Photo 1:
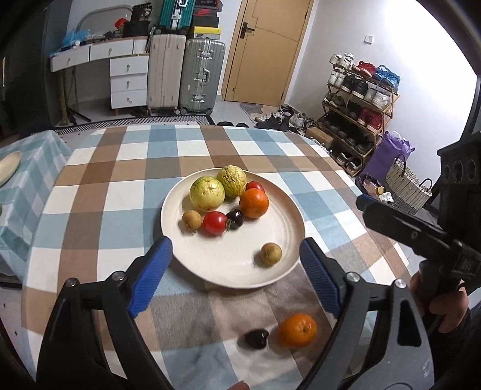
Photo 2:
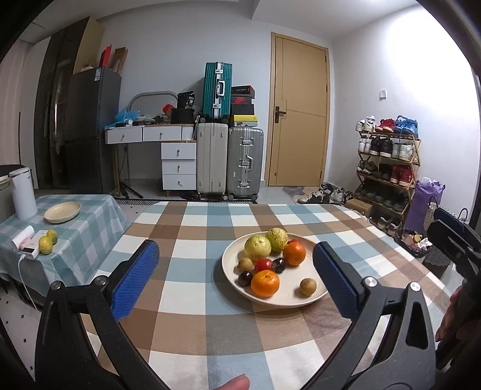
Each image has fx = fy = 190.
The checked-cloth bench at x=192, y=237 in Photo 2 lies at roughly 51.5 centimeters from the camera.
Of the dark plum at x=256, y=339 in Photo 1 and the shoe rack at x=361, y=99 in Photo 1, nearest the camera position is the dark plum.
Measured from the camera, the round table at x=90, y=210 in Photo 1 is 28.0 centimeters away.
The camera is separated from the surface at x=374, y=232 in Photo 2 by 54.9 centimeters.
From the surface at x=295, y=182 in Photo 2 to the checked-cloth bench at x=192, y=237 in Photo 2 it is 326.5 centimeters.
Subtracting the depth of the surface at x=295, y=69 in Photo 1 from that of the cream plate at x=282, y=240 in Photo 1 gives -256.9 centimeters.
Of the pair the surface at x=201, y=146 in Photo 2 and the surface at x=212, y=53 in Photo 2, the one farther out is the surface at x=212, y=53 in Photo 2.
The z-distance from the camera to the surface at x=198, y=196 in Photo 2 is 232.6 centimeters.
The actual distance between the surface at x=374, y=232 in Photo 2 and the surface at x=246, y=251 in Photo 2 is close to 53.4 centimeters.
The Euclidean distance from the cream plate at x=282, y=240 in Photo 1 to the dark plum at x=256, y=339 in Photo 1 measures 18.9 centimeters.
